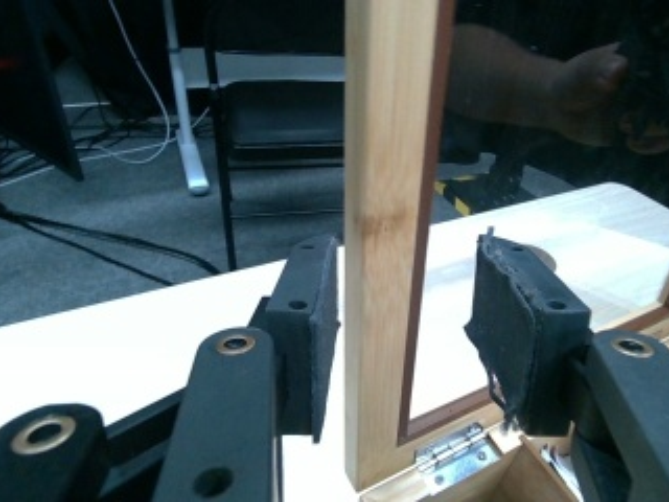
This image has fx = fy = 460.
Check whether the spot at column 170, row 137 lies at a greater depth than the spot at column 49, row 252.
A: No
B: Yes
B
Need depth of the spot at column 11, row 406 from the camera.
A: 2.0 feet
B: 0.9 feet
B
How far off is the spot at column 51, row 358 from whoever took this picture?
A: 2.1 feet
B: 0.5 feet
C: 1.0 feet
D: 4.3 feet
C
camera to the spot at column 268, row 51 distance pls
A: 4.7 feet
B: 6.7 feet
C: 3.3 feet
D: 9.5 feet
C
